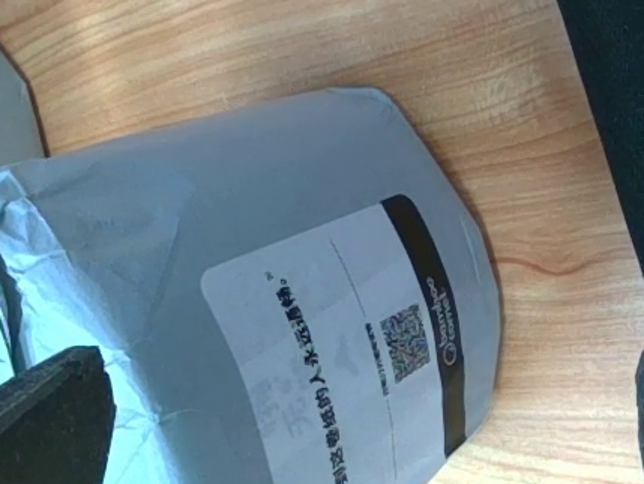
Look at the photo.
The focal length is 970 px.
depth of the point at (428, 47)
9.3 in
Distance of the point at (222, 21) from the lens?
10.8 in
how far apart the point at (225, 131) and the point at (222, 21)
2.9 in
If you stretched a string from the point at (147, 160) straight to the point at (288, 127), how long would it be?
1.6 in
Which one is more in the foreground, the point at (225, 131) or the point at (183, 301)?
The point at (183, 301)
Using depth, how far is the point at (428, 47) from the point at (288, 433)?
4.1 in
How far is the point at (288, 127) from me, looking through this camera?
8.7 in
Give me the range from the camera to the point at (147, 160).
7.6 in
